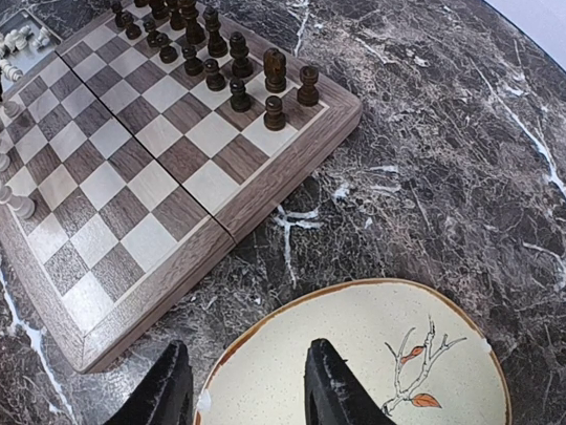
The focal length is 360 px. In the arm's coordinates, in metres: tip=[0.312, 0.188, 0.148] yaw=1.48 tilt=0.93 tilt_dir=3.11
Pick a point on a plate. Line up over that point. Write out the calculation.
Plate: pixel (362, 352)
Going straight down, the gripper lands at: (264, 351)
Error right in the image ≈ 0.062 m
Error up in the image ≈ -0.004 m
Image right, in the arm's axes = (cos(yaw), sin(yaw)) = (cos(1.48), sin(1.48)) = (0.091, 0.996)
Image up, in the arm's axes = (-sin(yaw), cos(yaw)) = (-0.996, 0.091)
Move = error right * image right + error up * image up = 0.062 * (0.091, 0.996) + (-0.004) * (-0.996, 0.091) = (0.010, 0.061) m
New position = tip + move = (0.312, 0.188) + (0.010, 0.061) = (0.322, 0.249) m
Distance to move = sqrt(0.010^2 + 0.061^2) = 0.062 m
Lined up before moving (within 0.02 m)? 0.062 >= 0.02, so no
